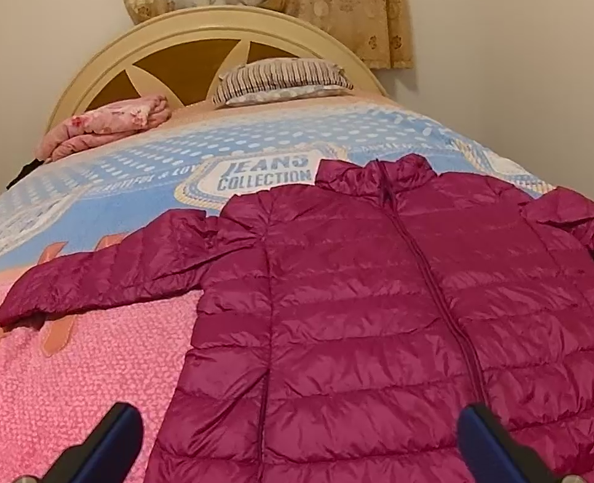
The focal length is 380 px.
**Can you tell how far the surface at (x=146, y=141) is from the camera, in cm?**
118.0cm

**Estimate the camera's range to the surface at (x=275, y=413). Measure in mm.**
232mm

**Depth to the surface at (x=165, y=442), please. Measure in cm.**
21.7cm

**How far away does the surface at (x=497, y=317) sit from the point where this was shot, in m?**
0.274m

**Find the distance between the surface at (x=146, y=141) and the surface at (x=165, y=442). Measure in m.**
1.154m

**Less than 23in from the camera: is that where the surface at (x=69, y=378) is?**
yes

